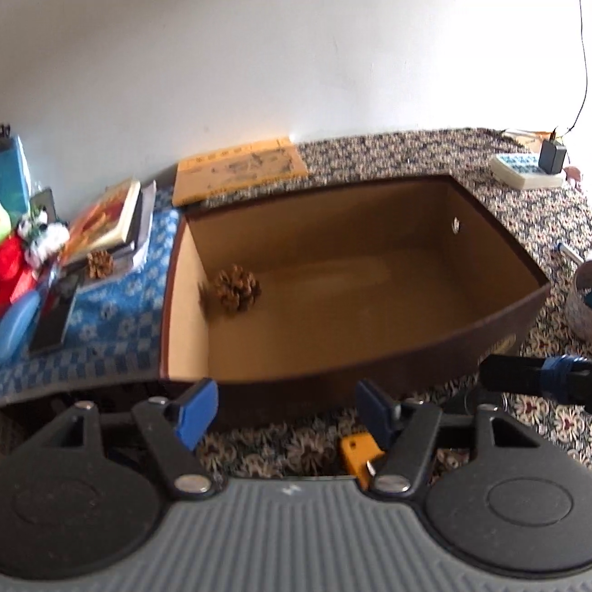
The box at (395, 282) is fixed in place; which horizontal direction should the pine cone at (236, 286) be shifted to reach it?

right

Is the 3 cm finger gap wide enough to fit the pine cone? Answer yes or no.

no

